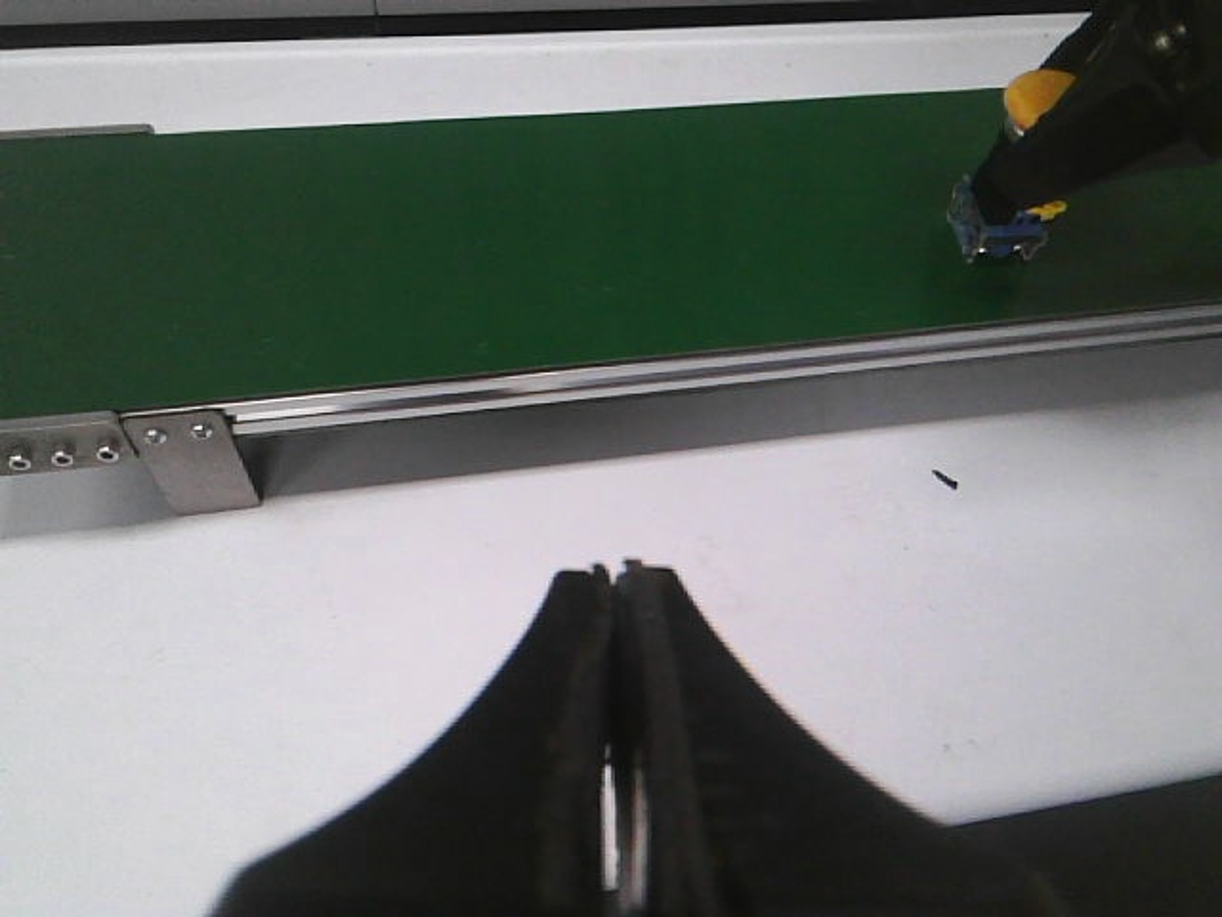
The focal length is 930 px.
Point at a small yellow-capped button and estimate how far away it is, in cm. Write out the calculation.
Position in the image: (1037, 90)
Edges: (1010, 115), (1055, 71)
Size in the image = √((1055 − 1010)² + (115 − 71)²) = 63 px
Physical size ≈ 2.3 cm
Depth = focal length × physical size / size in the image = 930 × 2.3 / 63 = 34.0 cm
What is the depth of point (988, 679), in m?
0.376
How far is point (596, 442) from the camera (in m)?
0.425
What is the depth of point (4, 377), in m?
0.337
